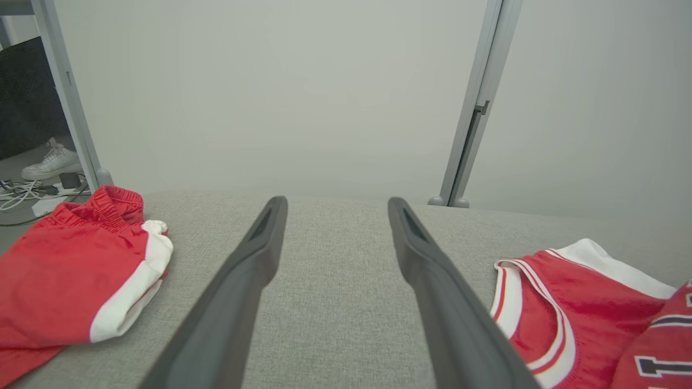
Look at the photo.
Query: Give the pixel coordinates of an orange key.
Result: No orange key in this image
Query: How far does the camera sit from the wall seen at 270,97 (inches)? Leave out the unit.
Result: 25.3
